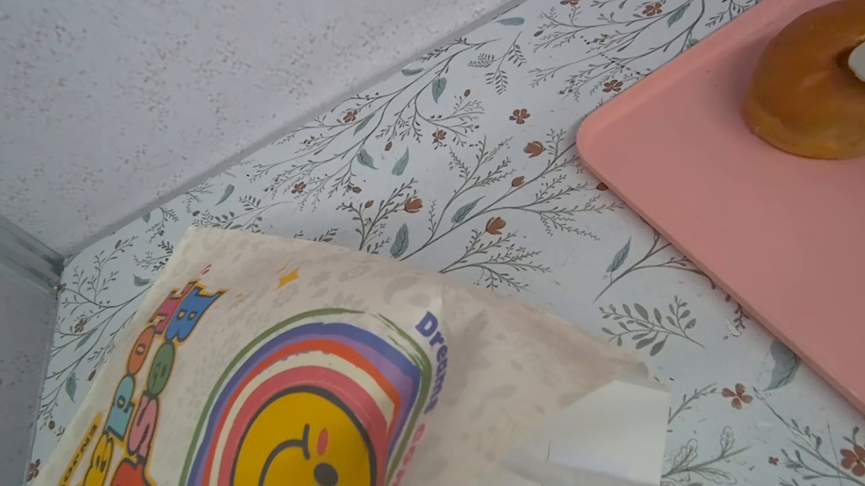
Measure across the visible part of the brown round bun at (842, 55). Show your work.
True size ≈ 8.8 cm
Edge pixels: (839, 1), (850, 157)
Size in the image = √((850 - 839)² + (157 - 1)²) = 156 px
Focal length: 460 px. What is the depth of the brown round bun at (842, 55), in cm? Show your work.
Distance from the camera = focal length · true size / size in the image = 460 · 8.8 / 156 = 25.9 cm
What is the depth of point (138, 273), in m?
0.47
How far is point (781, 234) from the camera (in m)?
0.27
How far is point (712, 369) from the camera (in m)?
0.25
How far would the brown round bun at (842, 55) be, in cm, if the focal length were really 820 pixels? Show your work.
Distance from the camera = focal length · true size / size in the image = 820 · 8.8 / 156 = 46.3 cm
